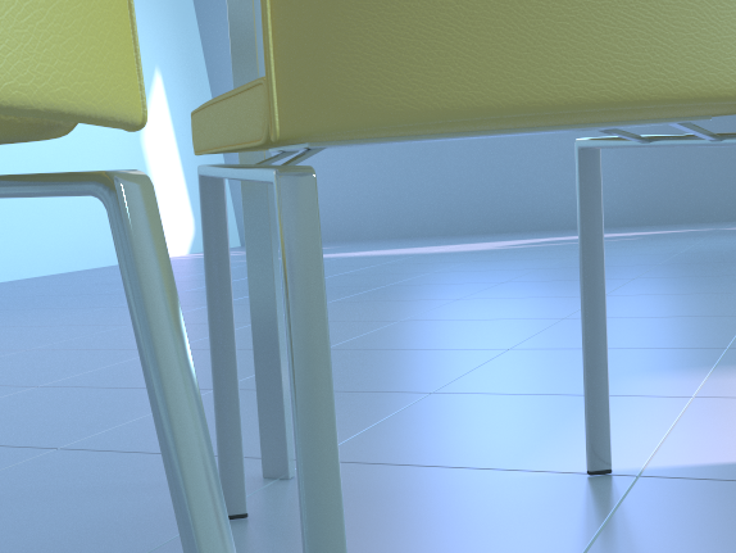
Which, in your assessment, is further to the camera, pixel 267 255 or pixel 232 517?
pixel 267 255

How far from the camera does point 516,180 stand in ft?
18.8

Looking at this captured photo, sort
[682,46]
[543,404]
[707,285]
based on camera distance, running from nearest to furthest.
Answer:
[682,46], [543,404], [707,285]

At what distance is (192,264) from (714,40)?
14.5 ft

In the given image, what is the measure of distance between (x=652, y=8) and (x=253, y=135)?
25 cm

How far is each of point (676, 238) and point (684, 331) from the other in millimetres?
2555

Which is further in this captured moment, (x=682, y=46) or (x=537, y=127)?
(x=537, y=127)

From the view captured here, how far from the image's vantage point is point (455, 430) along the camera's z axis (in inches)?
54.3

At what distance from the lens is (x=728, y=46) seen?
684 mm

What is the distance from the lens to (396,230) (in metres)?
6.01

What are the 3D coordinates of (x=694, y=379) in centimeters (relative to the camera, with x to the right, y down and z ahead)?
(45, 14, 161)

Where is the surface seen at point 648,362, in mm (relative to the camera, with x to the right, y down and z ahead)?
(422, 129, 1760)

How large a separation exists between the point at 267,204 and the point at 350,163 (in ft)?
16.2

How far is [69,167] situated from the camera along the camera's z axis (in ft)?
16.8

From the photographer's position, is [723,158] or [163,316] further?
[723,158]

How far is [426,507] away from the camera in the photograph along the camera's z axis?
1.07 meters

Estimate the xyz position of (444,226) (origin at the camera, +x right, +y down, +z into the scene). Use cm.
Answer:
(39, -26, 590)

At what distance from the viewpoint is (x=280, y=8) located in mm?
637

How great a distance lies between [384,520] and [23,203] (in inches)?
163

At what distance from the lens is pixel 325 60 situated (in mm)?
637

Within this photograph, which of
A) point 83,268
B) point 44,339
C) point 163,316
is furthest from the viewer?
point 83,268

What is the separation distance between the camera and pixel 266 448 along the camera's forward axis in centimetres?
120

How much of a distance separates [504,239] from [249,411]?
12.4ft
